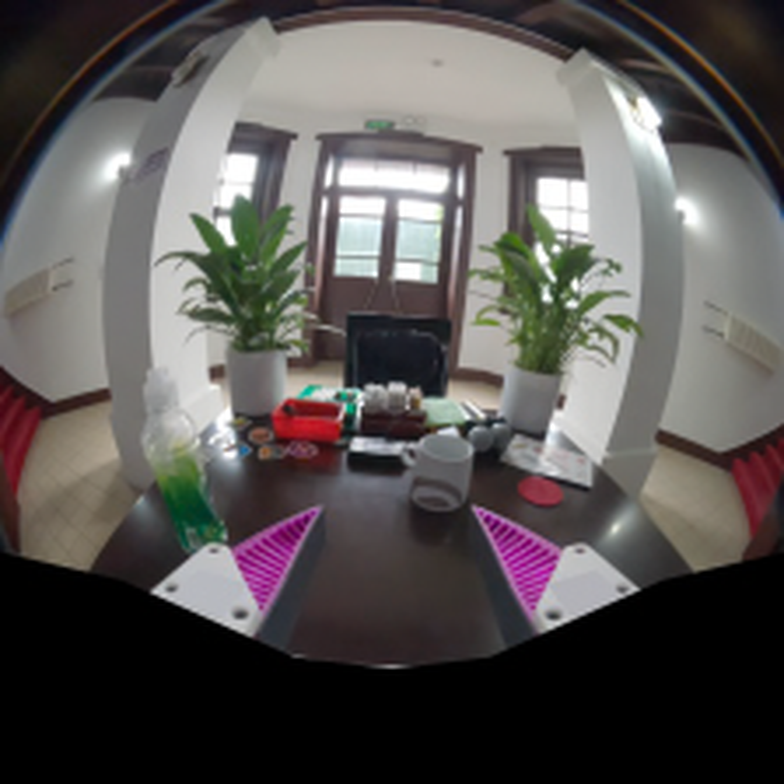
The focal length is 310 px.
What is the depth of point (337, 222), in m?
3.33
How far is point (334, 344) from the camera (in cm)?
384.8
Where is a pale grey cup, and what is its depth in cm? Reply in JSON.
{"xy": [439, 474], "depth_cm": 40.7}
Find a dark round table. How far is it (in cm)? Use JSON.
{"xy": [369, 579], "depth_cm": 30.1}
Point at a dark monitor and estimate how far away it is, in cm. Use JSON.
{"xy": [393, 355], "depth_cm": 111.9}
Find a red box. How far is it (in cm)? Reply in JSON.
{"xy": [309, 425], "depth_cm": 58.5}
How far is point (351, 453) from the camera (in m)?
0.56
